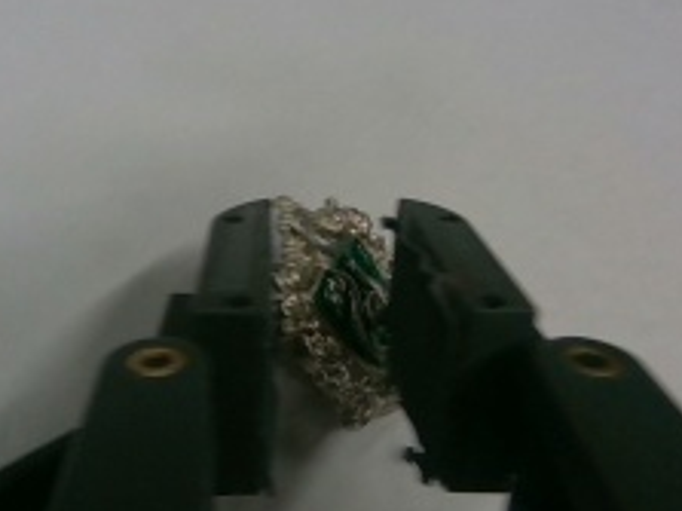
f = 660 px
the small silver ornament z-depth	95 mm.
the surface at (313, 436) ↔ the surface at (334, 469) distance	11 mm.
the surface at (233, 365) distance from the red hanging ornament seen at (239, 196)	Not found.
